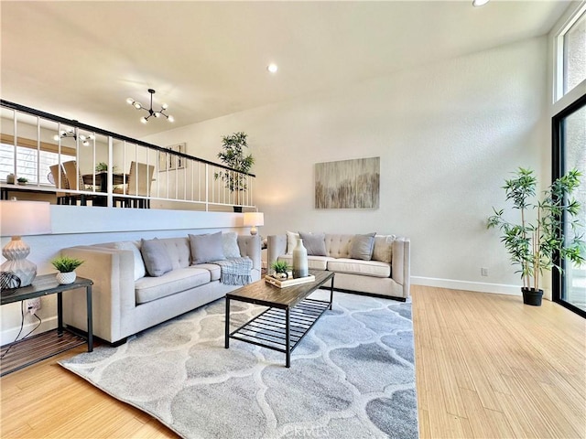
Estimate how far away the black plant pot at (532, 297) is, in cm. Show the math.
Opposite edges: (522, 294), (543, 294)
Actual span ≈ 26.8 cm
Apparent span = 543 - 522 = 21 px
Focal length ≈ 250 px
Distance = focal length × actual span / apparent span = 250 × 26.8 / 21 = 319.0 cm
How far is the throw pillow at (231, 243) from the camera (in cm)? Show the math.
Opposite edges: (228, 232), (232, 257)
Actual span ≈ 38.0 cm
Apparent span = √((232 - 228)² + (257 - 232)²) = 25 px
Distance = focal length × actual span / apparent span = 250 × 38.0 / 25 = 380.0 cm
